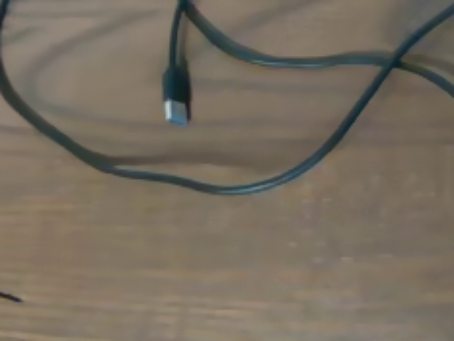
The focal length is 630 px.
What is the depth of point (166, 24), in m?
0.393
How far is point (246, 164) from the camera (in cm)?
35.0
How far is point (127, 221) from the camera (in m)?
0.362
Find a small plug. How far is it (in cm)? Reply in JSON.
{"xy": [176, 82], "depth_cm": 36.9}
